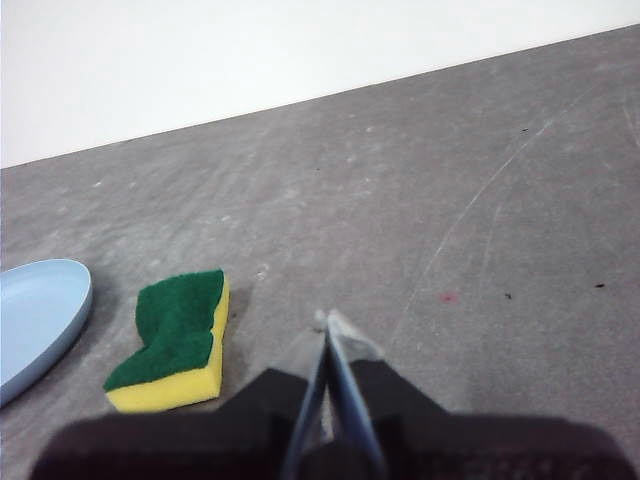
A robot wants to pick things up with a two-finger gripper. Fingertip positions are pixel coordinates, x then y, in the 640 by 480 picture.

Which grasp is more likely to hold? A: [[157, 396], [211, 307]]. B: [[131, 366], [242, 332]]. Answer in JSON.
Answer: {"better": "B", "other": "too_narrow"}

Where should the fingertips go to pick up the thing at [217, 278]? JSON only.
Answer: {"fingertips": [[129, 349], [238, 322]]}

